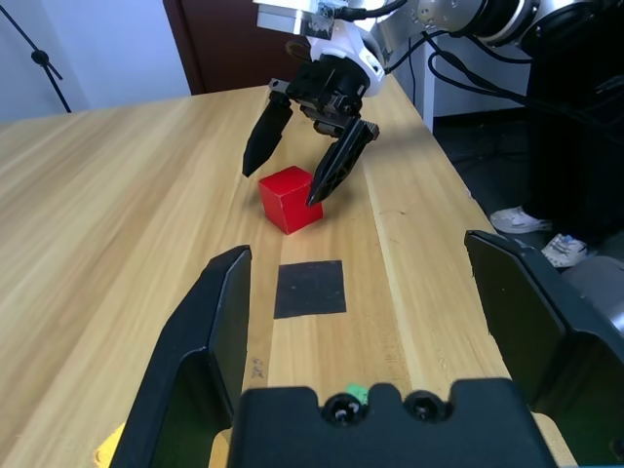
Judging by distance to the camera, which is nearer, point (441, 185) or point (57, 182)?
point (441, 185)

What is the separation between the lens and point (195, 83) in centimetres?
201.7

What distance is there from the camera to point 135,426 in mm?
59

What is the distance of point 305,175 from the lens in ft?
1.096

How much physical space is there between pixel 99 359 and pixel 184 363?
21.7 centimetres

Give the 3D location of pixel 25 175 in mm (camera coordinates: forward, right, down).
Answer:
(497, -376, -77)

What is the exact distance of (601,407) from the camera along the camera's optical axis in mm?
68

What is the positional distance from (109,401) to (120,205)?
24.2 centimetres

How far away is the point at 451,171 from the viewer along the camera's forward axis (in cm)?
38.2

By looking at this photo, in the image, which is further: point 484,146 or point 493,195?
point 484,146

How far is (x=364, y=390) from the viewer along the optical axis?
0.207 meters

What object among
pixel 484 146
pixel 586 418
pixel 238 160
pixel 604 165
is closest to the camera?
pixel 586 418

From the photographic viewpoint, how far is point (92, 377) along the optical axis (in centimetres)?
23.5

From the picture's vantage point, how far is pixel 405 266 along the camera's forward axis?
0.280 metres

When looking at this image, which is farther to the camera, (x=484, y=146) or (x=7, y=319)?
(x=484, y=146)

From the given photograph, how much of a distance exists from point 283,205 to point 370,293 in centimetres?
10.5

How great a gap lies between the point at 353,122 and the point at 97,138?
0.449 metres

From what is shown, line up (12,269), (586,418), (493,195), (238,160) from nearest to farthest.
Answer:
(586,418) → (12,269) → (238,160) → (493,195)

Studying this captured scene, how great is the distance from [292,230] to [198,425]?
0.854 ft

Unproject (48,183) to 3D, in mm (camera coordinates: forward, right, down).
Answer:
(471, -328, -63)

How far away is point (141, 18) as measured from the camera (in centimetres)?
181.1

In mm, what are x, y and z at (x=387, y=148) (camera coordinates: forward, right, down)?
(440, 86, -99)

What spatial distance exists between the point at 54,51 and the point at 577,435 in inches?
91.19
